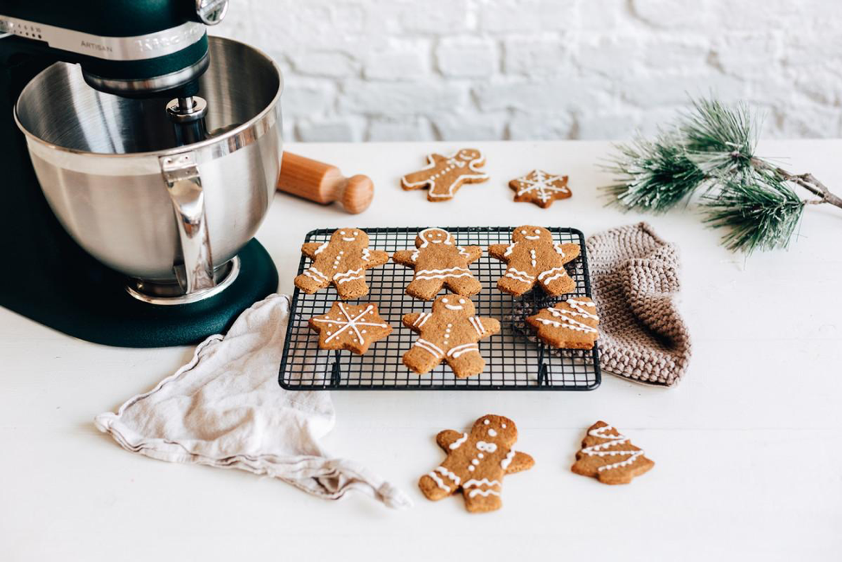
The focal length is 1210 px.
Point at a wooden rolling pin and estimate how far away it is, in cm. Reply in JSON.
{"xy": [324, 183], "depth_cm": 135.3}
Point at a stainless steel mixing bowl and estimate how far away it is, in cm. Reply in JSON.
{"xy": [157, 175], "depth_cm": 105.6}
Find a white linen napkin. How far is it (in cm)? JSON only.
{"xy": [243, 414], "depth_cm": 107.9}
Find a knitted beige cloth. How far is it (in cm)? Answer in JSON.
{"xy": [639, 305], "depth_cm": 118.3}
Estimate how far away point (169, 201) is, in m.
1.07
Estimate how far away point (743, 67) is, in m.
1.67
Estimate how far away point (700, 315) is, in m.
1.20
